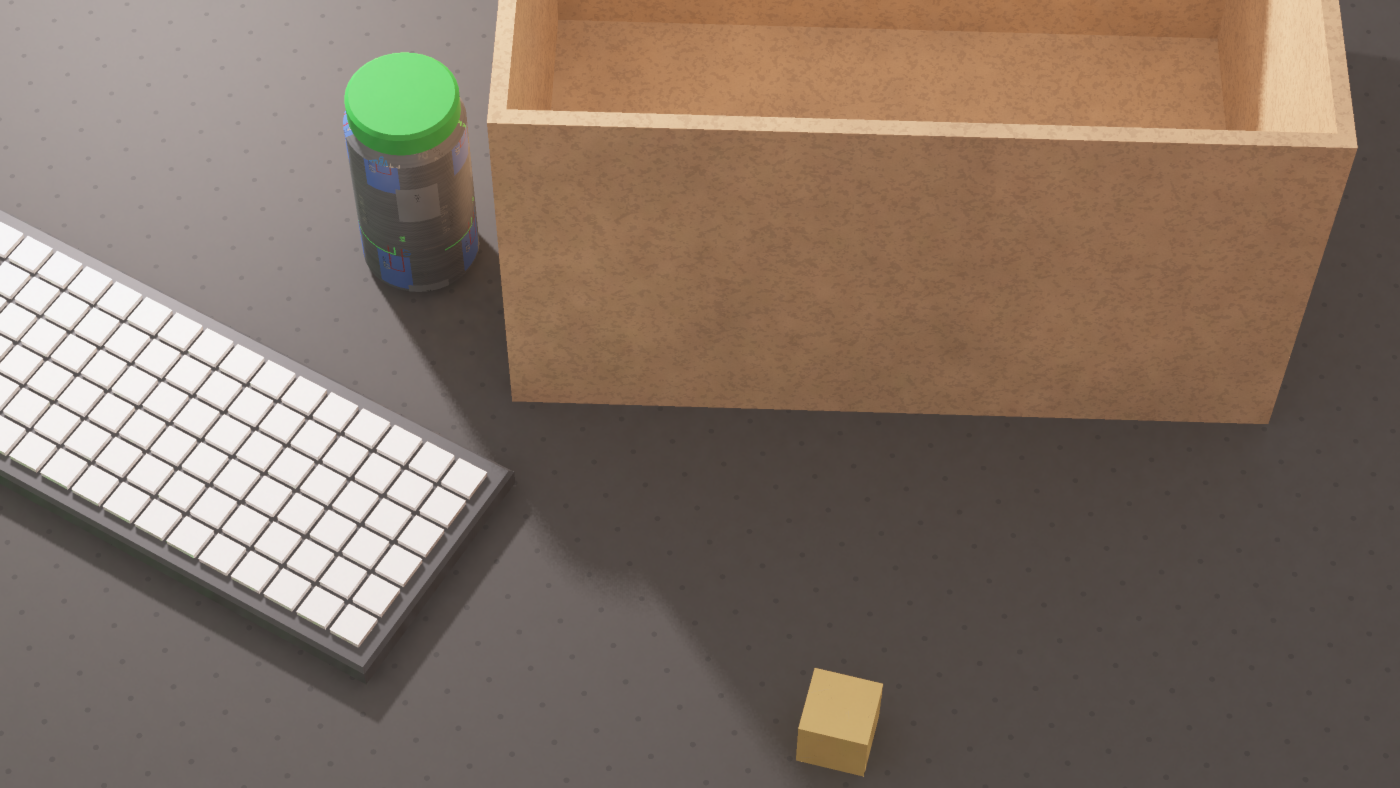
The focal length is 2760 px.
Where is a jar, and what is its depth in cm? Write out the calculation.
Pixel: (411, 171)
Edges: (352, 180), (470, 163)
Apparent size = sqrt((470 - 352)**2 + (180 - 163)**2) = 119 px
Actual size ~ 5.9 cm
Depth = focal length * actual size / apparent size = 2760 * 5.9 / 119 = 136.8 cm
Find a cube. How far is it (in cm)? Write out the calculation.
Pixel: (839, 722)
Edges: (827, 767), (849, 676)
Apparent size = sqrt((849 - 827)**2 + (767 - 676)**2) = 94 px
Actual size ~ 4.4 cm
Depth = focal length * actual size / apparent size = 2760 * 4.4 / 94 = 129.2 cm
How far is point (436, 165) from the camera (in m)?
1.343
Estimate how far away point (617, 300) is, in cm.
131.7
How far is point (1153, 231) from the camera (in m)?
1.258
